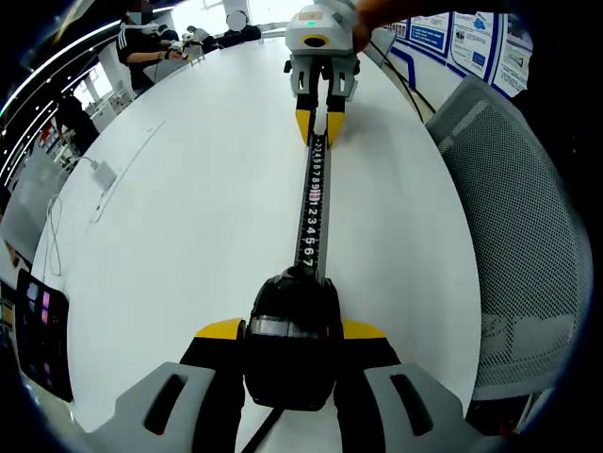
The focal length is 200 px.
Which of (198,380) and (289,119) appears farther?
(289,119)

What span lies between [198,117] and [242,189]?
0.888ft

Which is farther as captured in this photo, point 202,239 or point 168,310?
point 202,239

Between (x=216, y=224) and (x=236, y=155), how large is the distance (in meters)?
0.11

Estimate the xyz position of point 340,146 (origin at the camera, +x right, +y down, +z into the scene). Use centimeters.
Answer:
(6.1, -11.7, 25.9)

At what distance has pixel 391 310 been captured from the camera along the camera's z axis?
163mm

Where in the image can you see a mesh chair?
[514, 237]

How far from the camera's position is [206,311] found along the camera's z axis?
16.2 centimetres

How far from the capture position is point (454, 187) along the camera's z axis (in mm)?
220

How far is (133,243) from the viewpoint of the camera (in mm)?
202

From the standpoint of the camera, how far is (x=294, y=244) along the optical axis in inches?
7.72

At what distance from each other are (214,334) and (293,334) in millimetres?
40

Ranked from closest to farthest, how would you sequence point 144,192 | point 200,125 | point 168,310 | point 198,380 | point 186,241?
point 198,380 → point 168,310 → point 186,241 → point 144,192 → point 200,125

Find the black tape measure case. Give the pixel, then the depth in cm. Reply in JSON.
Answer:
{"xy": [291, 329], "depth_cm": 8.2}

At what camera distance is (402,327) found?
154 mm

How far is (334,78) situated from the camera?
0.648 ft

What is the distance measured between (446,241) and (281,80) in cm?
49.6

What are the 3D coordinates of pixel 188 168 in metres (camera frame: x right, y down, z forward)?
(-0.162, -0.092, 0.258)

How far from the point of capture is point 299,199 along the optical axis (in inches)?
8.61
